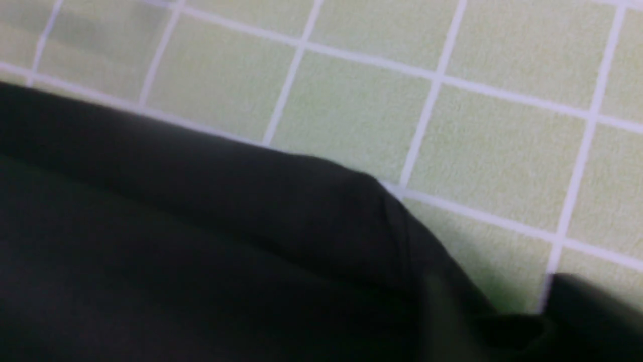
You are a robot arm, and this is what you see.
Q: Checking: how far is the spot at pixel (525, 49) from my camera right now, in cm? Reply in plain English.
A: It's roughly 14.4 centimeters from the lens.
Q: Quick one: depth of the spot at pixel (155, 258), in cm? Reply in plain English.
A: Roughly 13.4 centimeters.
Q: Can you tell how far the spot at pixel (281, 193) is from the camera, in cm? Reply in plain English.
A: The spot at pixel (281, 193) sits about 13.4 centimeters away.
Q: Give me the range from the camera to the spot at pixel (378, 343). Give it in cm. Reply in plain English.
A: Approximately 12.4 centimeters.
